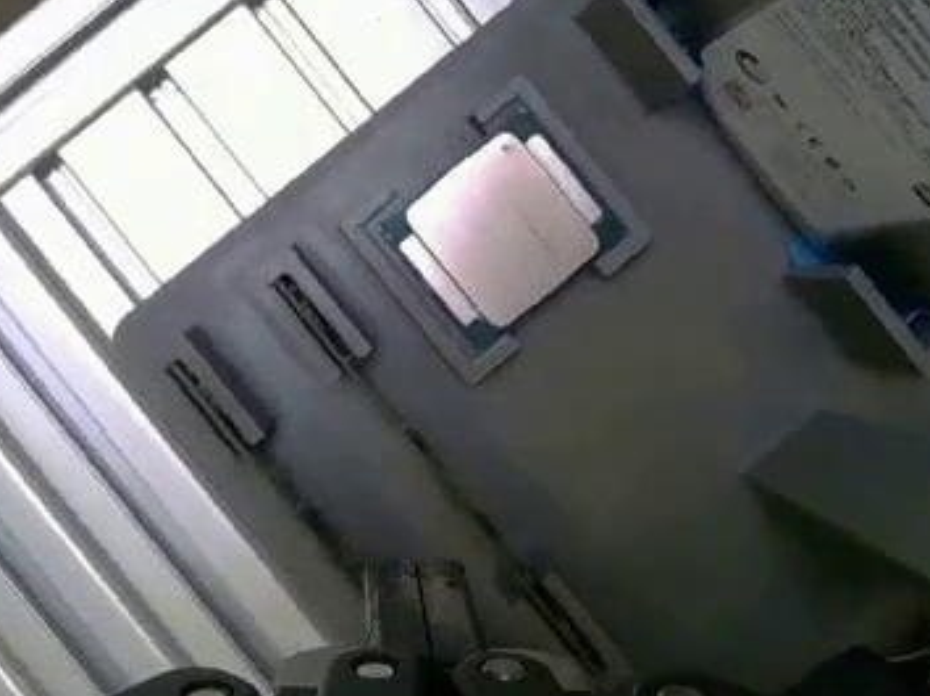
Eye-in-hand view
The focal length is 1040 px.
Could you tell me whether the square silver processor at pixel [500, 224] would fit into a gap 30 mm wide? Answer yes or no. no
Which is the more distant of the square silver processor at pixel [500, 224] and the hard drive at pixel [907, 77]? the square silver processor
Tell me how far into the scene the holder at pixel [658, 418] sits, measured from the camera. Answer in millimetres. 290 mm
